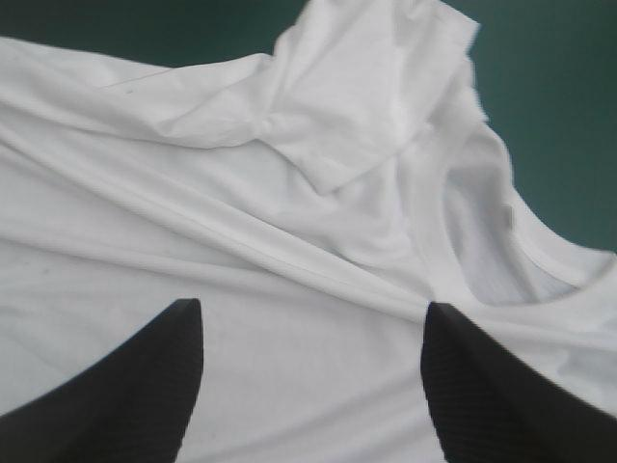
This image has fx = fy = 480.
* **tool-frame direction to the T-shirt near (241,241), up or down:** down
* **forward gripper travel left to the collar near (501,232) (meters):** 0.202
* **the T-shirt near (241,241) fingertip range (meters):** 0.217
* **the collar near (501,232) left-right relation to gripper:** right
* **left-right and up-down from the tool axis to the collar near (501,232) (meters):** right by 0.133 / down by 0.060
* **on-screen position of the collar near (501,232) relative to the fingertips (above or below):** above
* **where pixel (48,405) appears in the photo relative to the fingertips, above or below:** below
